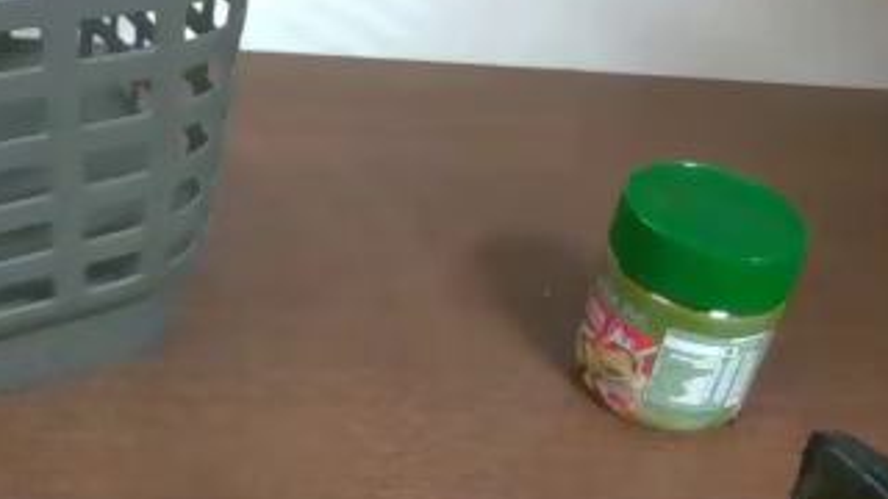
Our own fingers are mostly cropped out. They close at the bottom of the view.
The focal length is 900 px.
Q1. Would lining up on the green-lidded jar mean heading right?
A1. Yes

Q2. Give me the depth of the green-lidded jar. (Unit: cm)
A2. The green-lidded jar lies at roughly 30.9 cm from the camera.

